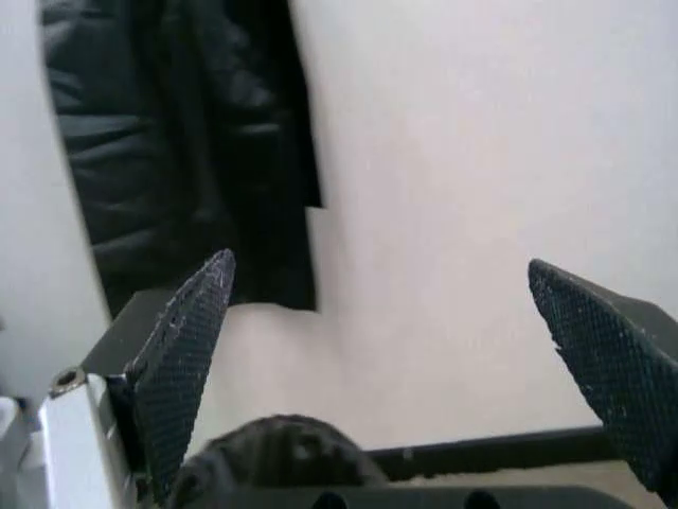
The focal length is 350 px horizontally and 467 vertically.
**depth of the spot at <540, 436>
Answer in mm. Reply in plain English.**
The spot at <540, 436> sits about 555 millimeters away.

**How far away from the viewer does the spot at <86, 320> sit? Answer in mm. Reply in plain English.**
The camera is 649 millimeters from the spot at <86, 320>.

**For the log: distance between the spot at <540, 436> and the spot at <86, 320>? Answer in mm. Reply in plain English.**
Best guess: 830 millimeters.

